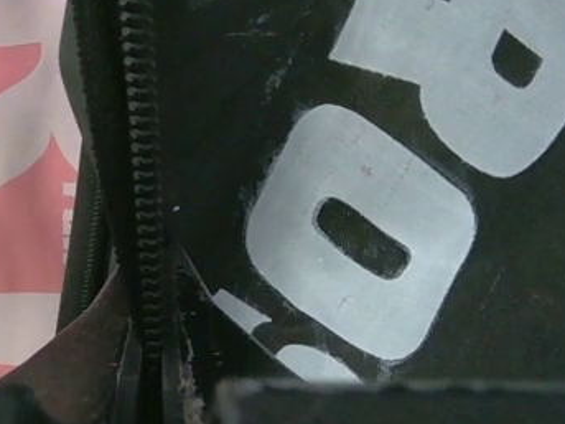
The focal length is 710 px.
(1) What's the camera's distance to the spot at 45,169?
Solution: About 24.4 centimetres
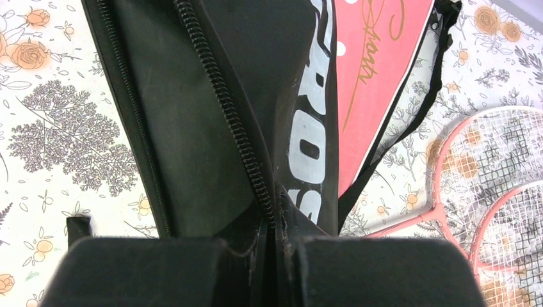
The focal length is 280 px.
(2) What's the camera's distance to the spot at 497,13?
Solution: About 37.4 centimetres
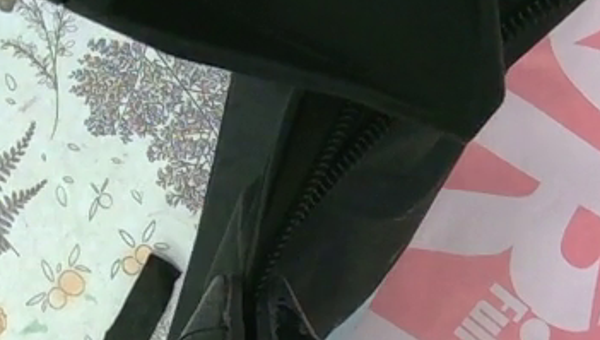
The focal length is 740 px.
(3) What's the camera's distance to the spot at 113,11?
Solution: About 9.6 centimetres
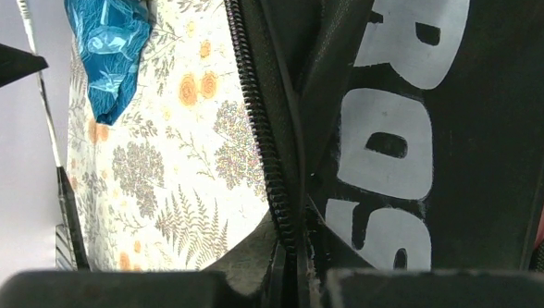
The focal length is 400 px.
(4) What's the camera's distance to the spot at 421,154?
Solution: About 23.0 centimetres
